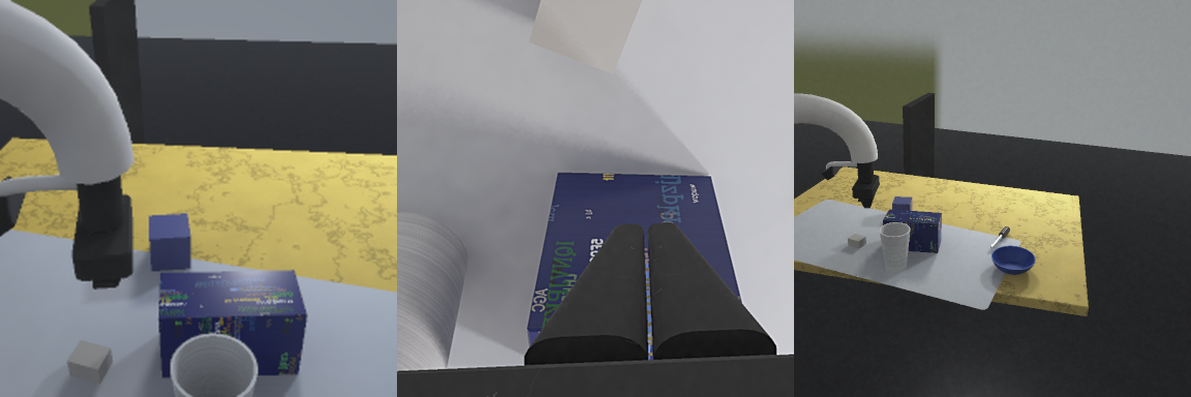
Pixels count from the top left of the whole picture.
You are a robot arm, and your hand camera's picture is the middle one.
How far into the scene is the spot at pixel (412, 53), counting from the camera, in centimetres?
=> 21.3 centimetres, roughly.
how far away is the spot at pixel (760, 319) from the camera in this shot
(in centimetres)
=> That's 29.3 centimetres.
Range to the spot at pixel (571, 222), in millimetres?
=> Somewhere near 210 millimetres.
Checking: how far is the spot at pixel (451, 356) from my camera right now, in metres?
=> The depth is 0.321 metres.
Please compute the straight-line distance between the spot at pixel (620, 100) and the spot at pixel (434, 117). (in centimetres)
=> It comes to 7.9 centimetres.
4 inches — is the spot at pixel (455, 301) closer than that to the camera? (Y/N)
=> N
